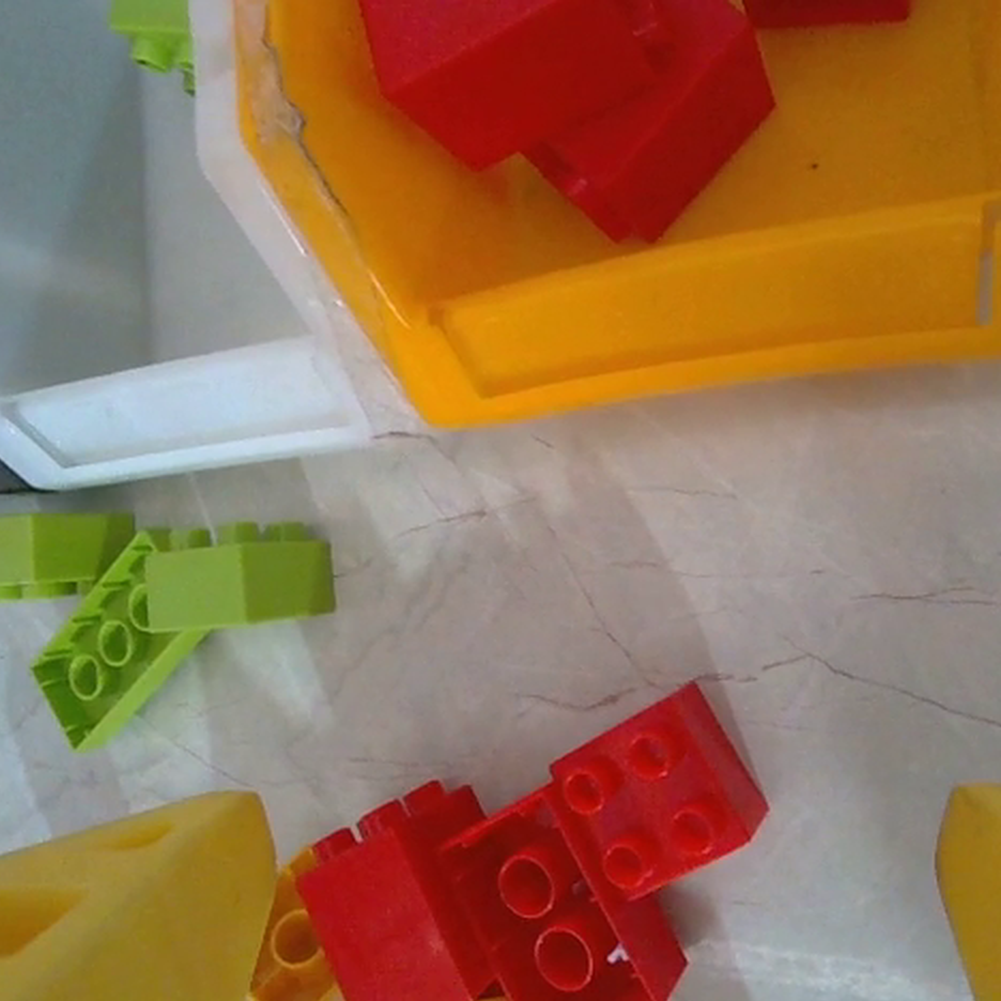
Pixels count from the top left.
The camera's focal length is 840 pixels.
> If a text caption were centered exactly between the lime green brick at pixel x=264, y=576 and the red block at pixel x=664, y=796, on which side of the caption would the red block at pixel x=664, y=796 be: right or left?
right
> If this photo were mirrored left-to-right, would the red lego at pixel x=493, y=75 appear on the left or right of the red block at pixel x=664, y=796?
right
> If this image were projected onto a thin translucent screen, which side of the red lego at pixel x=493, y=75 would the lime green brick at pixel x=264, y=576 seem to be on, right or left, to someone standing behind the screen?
right
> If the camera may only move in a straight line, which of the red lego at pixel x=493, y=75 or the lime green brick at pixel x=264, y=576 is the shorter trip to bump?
the red lego
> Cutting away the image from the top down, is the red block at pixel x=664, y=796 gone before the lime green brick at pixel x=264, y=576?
no
